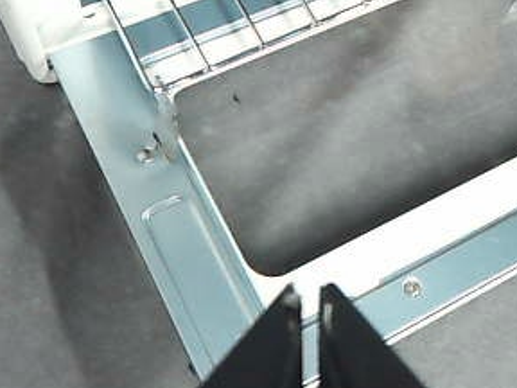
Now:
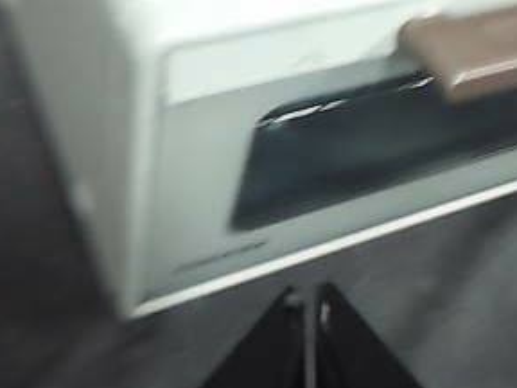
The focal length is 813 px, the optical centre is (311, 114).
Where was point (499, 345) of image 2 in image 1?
[436, 85]
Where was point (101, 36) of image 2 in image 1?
out of view
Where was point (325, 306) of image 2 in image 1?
on the gripper
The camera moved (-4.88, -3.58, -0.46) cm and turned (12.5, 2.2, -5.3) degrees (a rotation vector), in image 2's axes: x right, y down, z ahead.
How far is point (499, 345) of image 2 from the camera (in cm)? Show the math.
Match in image 1: (436, 85)
Lens distortion: small
Corrected for the turn = (436, 85) rotated by (-12.5, -2.2, 5.3) degrees = (400, 274)
Disparity in x = 400 - 499 = -99 px
Pixels from centre = 400 - 311 = 89 px
Depth = (focal length × move right - pixels from centre × move ahead) / disparity = (813 × (-4.88) - 89 × (-0.46)) / (-99) = (-3967.44 - (-40.94)) / (-99) = -3926.5 / (-99) = 39.7 cm
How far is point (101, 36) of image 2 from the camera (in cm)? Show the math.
Match in image 1: out of view, so can't triangulate
Depth by eye ≈ 22.8 cm
